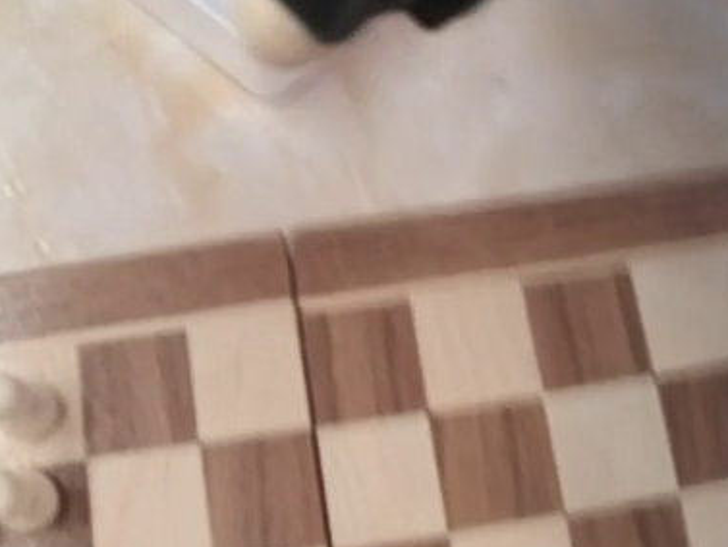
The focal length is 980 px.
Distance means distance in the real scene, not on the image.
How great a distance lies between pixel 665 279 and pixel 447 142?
7.9 centimetres

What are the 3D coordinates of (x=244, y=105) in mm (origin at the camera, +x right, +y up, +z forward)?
(-37, 52, 302)

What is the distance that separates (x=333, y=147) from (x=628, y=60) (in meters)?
0.099

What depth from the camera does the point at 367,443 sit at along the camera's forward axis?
246 mm

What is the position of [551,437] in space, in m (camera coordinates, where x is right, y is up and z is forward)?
(0.047, -0.041, 0.247)

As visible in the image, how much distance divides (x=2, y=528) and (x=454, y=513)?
0.375 feet

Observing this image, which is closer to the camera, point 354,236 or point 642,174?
point 354,236

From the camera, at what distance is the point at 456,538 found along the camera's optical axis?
23.9 cm

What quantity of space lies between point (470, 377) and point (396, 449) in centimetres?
2.6

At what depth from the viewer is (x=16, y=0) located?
1.029 feet

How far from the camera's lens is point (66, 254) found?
0.287 m

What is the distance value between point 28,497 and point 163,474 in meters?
0.035

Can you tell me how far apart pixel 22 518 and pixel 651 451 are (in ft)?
0.514

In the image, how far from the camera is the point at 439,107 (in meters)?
0.302

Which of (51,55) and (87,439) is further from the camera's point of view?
(51,55)

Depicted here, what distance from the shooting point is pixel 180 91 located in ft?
0.994

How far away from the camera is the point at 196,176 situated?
294mm

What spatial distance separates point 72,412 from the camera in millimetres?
247

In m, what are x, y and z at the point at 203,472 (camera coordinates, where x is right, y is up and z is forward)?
(-0.040, -0.050, 0.243)

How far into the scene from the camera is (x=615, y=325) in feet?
0.839

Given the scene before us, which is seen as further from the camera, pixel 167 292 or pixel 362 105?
pixel 362 105
